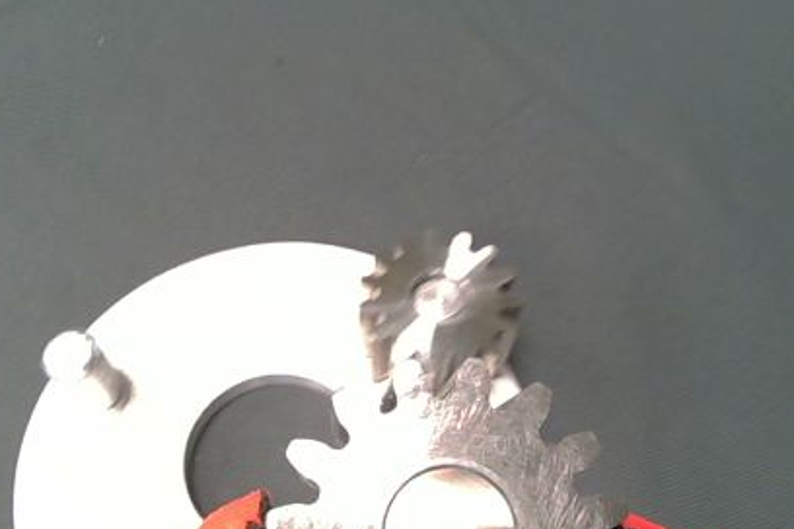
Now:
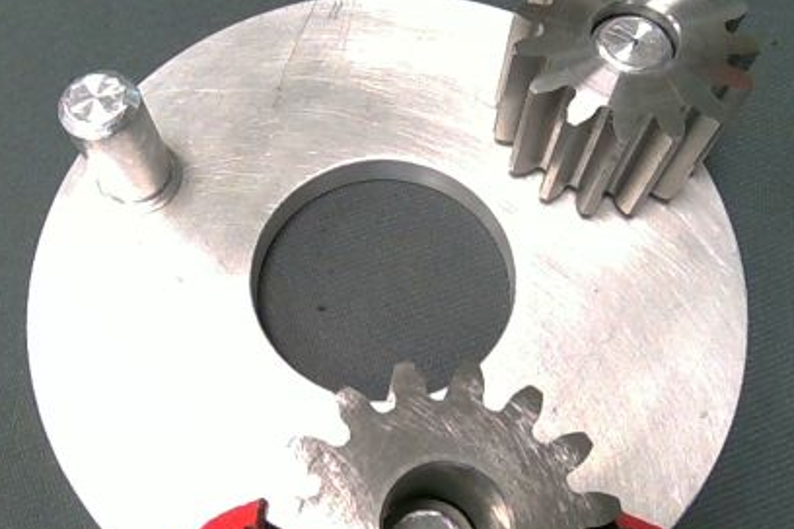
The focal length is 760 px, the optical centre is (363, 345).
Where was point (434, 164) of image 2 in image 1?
[315, 375]
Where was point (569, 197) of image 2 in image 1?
hidden
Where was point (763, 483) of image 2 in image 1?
out of view
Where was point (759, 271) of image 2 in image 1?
hidden
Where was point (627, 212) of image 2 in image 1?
hidden
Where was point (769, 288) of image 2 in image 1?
hidden
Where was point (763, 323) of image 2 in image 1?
hidden
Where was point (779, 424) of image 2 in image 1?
out of view
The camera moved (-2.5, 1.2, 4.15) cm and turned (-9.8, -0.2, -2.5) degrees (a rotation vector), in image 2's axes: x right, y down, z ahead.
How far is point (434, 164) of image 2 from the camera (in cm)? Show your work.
Same point in image 1: (315, 375)
Lens distortion: small
With the camera's turn undone = (315, 375) rotated by (9.8, 0.2, 2.5) degrees = (319, 242)
Parallax in x = 319 - 434 = -115 px
Pixels from centre = 319 - 363 = -44 px
Depth = (focal length * move right - pixels from centre * move ahead) / parallax = (760 * (-2.5) - (-44) * 4.15) / (-115) = (-1900 - (-182.6)) / (-115) = -1717.4 / (-115) = 14.9 cm
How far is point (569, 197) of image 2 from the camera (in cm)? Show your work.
Same point in image 1: hidden, so can't triangulate
Depth ~ 14.3 cm
